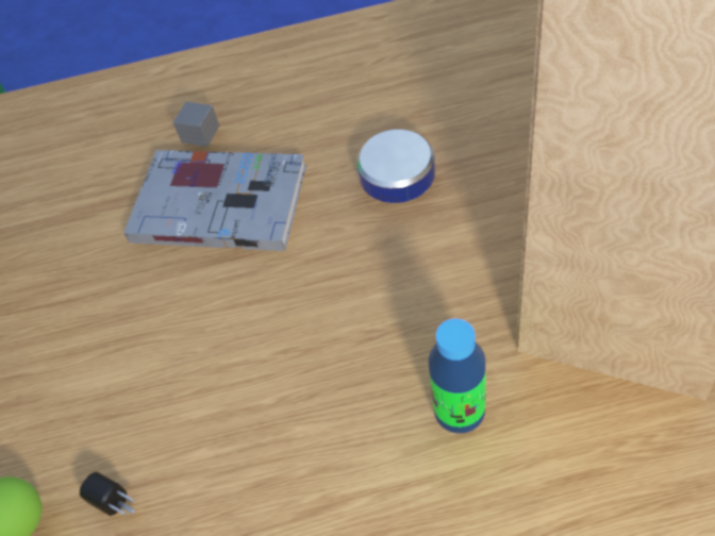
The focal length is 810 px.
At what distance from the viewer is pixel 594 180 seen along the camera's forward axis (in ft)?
1.797

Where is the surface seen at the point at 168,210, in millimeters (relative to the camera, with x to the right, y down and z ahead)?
(-210, -64, 904)

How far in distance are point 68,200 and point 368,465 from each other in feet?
1.612

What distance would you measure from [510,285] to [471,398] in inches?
6.83

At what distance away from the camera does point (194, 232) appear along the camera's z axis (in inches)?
34.68

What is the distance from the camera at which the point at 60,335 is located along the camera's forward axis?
2.778 ft

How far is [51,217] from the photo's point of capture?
0.945m

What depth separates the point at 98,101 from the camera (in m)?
1.052

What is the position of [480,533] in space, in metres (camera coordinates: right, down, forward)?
(0.102, 0.221, 0.678)

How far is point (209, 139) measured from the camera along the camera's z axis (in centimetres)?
97.7

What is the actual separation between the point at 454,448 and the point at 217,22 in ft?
5.923

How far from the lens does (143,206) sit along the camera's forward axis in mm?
912

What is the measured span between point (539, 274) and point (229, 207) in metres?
0.380

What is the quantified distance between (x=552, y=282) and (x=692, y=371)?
0.150 m

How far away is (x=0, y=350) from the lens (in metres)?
0.845

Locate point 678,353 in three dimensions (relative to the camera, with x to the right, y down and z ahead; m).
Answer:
(0.266, 0.071, 0.676)

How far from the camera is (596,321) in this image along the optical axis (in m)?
0.682
